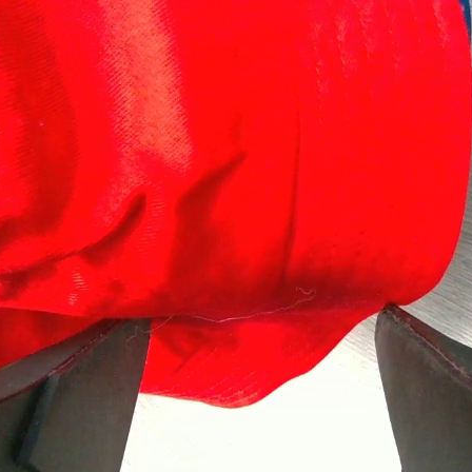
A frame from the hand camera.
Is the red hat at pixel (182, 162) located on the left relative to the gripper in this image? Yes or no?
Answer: yes
